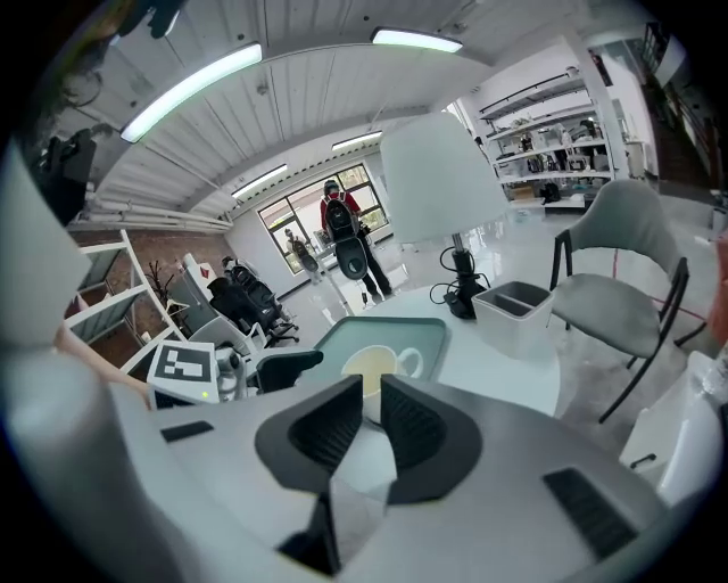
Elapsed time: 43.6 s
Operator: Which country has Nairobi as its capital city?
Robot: Kenya
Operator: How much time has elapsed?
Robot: 43.6 seconds
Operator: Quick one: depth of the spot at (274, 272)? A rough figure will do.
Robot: about 4.2 m
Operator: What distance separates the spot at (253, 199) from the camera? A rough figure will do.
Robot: about 3.6 m
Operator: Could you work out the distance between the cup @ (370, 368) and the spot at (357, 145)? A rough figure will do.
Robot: about 5.0 m
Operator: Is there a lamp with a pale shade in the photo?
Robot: Yes, a lamp with a pale shade stands on the table.
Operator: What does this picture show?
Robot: A fisheye view past a gripper's jaws shows a white table with a mug, a tray and a lamp in a bright room with chairs, shelves and a person wearing a backpack.
